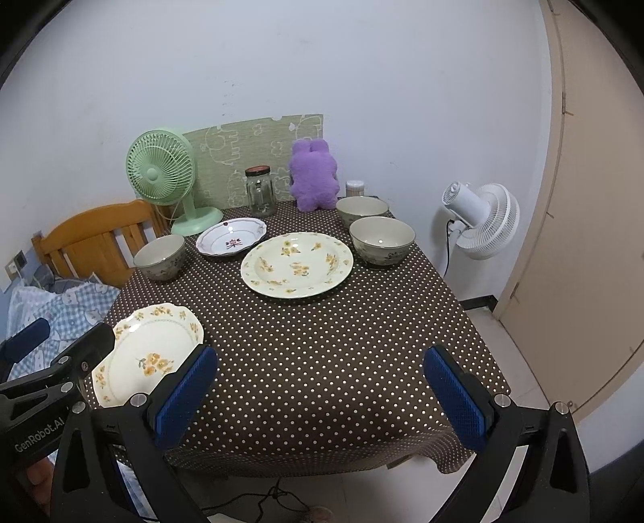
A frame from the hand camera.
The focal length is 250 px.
**Question:** Which one's nearer, the spot at pixel [270, 186] or the spot at pixel [362, 270]?
(A) the spot at pixel [270, 186]
(B) the spot at pixel [362, 270]
**Answer:** (B)

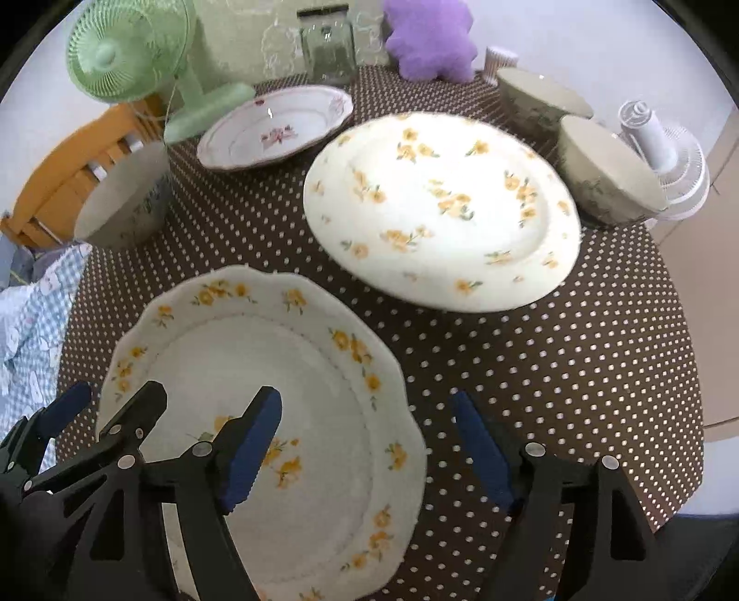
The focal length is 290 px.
**Question:** Which one's nearer, the spot at pixel [178, 439] or the spot at pixel [520, 239]?
(A) the spot at pixel [520, 239]
(B) the spot at pixel [178, 439]
**Answer:** (B)

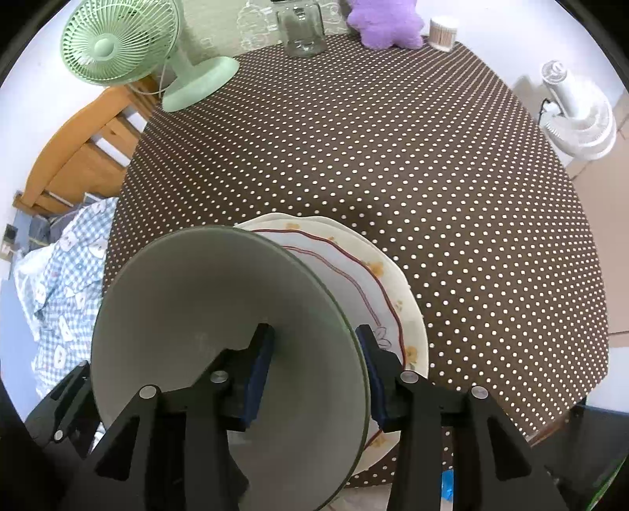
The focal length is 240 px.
**Question:** Which one's nearer, the spot at pixel [256, 278] or the spot at pixel [354, 213]?
(A) the spot at pixel [354, 213]
(B) the spot at pixel [256, 278]
**Answer:** (B)

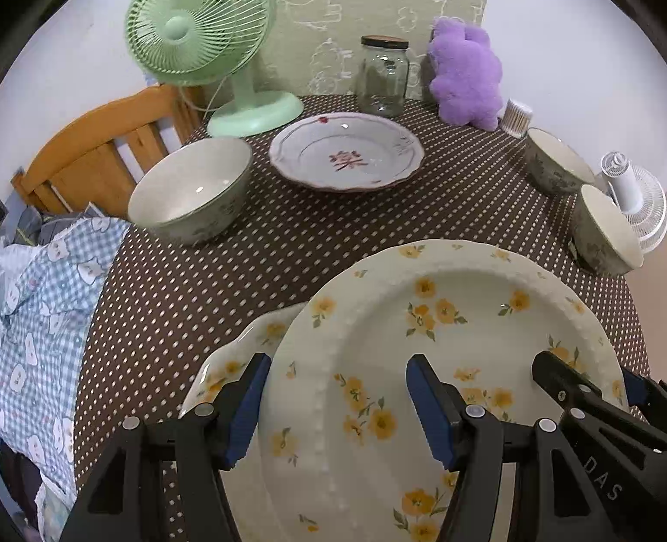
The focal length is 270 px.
**Question:** Which one's nearer, the spot at pixel [456, 77] or the spot at pixel [392, 180]?
(A) the spot at pixel [392, 180]
(B) the spot at pixel [456, 77]
**Answer:** (A)

